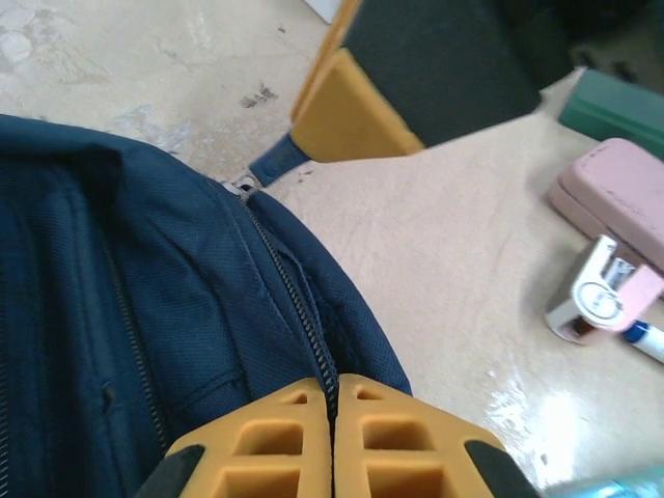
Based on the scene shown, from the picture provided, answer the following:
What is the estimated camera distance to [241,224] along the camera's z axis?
11.7 cm

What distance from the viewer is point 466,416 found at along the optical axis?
0.195 meters

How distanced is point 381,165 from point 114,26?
0.273 metres

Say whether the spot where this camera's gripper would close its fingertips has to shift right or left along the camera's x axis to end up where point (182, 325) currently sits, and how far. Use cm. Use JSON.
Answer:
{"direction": "left", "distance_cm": 4.8}

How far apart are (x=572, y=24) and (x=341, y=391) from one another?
0.338 ft

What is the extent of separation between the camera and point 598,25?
92mm

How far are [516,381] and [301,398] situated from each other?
6.57 inches

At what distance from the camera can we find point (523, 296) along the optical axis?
235 mm

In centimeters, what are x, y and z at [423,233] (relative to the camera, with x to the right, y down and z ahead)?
(6.0, -0.8, 25.4)

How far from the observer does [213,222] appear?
0.121m

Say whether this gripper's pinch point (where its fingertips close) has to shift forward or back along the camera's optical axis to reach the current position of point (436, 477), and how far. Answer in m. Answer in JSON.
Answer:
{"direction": "back", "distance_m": 0.035}

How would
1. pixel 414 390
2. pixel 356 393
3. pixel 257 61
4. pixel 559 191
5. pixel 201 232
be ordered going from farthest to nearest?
pixel 257 61 → pixel 559 191 → pixel 414 390 → pixel 201 232 → pixel 356 393

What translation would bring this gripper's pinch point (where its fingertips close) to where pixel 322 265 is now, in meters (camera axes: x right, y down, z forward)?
(-0.003, -0.028, 0.037)

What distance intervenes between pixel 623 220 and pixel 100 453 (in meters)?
0.283

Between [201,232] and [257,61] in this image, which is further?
[257,61]

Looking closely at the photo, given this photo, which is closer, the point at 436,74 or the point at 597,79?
the point at 436,74

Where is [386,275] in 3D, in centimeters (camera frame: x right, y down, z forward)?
(3.4, 1.7, 23.6)

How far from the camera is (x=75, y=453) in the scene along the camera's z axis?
121 millimetres

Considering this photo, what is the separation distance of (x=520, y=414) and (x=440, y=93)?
16.8 cm

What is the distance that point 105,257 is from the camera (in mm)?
144

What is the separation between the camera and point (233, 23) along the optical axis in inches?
14.56

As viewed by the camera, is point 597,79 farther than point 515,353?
Yes

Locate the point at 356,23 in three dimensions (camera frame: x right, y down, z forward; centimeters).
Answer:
(0.7, -5.3, 9.5)

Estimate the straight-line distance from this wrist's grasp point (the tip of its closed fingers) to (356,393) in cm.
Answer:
1.4

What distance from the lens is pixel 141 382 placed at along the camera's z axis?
13.2 centimetres

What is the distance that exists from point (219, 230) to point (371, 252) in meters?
0.137

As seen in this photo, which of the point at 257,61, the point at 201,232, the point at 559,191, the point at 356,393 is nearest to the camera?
the point at 356,393
